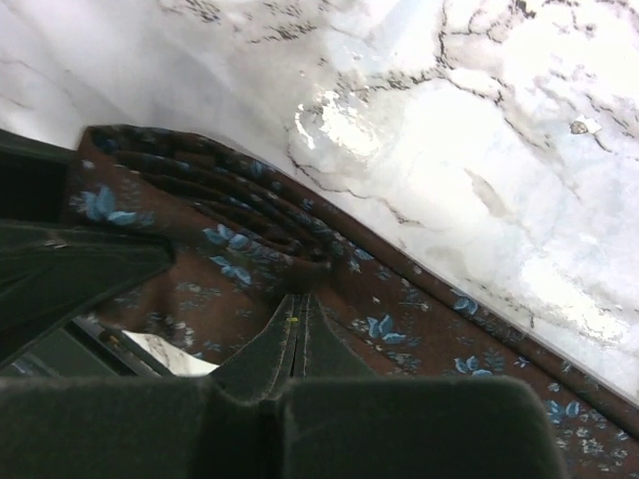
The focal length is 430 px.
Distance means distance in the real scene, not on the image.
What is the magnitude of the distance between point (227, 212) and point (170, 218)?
2.0 centimetres

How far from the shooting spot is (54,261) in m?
0.114

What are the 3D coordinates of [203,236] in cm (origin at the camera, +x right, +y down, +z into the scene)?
(-3.5, -0.1, 12.9)

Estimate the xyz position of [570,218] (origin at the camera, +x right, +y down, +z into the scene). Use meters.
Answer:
(0.080, -0.007, 0.134)

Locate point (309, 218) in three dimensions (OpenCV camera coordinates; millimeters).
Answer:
(-3, -7, 153)

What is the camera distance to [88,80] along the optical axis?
17.8cm

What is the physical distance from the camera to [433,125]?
0.452 feet

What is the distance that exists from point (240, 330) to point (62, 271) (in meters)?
0.059

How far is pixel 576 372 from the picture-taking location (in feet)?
0.491

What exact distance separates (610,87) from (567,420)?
0.114 metres

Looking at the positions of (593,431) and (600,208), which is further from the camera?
(593,431)

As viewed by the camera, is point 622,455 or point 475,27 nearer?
point 475,27

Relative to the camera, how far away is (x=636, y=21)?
0.111 m

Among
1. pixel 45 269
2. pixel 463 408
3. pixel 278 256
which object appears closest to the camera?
pixel 463 408

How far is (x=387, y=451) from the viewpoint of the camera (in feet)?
0.099

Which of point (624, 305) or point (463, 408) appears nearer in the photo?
point (463, 408)

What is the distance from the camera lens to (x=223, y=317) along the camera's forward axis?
14.8 centimetres

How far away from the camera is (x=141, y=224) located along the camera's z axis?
0.124 meters

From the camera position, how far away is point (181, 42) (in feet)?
0.514

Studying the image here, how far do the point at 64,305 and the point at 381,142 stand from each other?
0.114 meters

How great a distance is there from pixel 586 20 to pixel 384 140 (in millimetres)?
64

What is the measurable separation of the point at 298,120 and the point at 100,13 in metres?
0.090

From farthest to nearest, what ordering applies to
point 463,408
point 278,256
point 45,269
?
point 278,256
point 45,269
point 463,408
